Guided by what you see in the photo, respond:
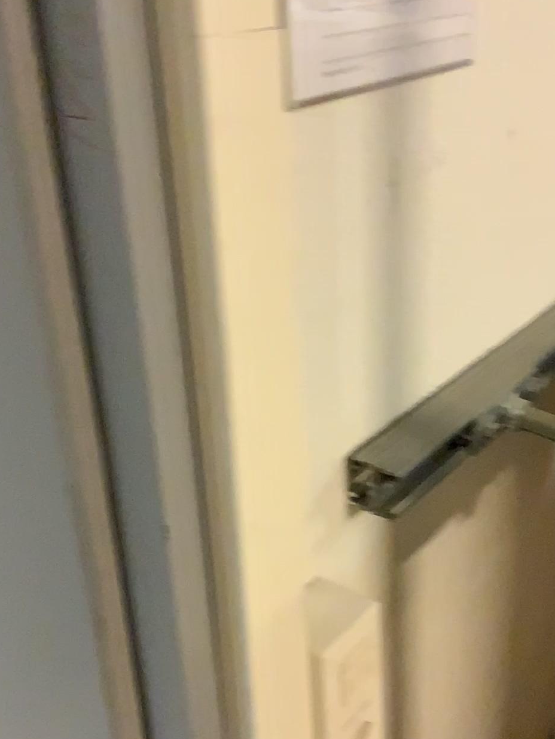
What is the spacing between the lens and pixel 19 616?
0.62 metres

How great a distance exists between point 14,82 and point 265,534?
0.27m

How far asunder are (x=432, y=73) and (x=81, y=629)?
1.38ft

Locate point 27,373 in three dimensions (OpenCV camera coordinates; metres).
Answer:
(-0.13, 0.00, 0.52)

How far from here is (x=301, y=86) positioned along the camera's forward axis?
544 mm

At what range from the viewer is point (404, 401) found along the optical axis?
2.47ft

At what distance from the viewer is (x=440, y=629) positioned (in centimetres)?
93

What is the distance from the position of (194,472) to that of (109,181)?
0.54ft

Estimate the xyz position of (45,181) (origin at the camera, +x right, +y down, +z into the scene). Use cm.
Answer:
(-11, -9, 47)

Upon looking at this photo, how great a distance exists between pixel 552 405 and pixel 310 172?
42 cm

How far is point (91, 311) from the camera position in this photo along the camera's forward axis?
484mm

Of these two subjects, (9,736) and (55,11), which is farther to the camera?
(9,736)

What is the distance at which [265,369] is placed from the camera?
517 millimetres

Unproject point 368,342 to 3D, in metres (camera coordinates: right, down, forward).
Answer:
(0.07, -0.02, 0.70)

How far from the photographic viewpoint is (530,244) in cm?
89

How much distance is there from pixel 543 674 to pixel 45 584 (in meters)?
0.88

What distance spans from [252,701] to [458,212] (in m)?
0.42

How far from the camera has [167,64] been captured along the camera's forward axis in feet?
1.41

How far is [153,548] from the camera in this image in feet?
1.76
